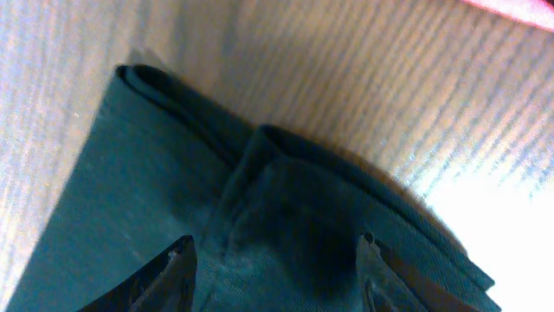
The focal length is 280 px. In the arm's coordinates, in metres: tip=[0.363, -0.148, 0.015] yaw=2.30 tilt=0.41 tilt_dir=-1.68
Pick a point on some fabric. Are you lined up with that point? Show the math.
Fabric: at (182, 173)
Where the gripper would land: (290, 230)
Offset right in the image: about -0.050 m
Offset up in the image: about 0.022 m
Image right, in the arm's axes = (cos(yaw), sin(yaw)) = (cos(2.30), sin(2.30)) = (-0.666, 0.746)
Image up, in the arm's axes = (-sin(yaw), cos(yaw)) = (-0.746, -0.666)
Move = offset right * image right + offset up * image up = -0.050 * (-0.666, 0.746) + 0.022 * (-0.746, -0.666) = (0.017, -0.052) m
Goal = tip + move = (0.363, -0.148) + (0.017, -0.052) = (0.380, -0.200) m
Distance to move = sqrt(0.017^2 + (-0.052)^2) = 0.055 m
Lined up (within 0.02 m)? 0.055 >= 0.02, so no
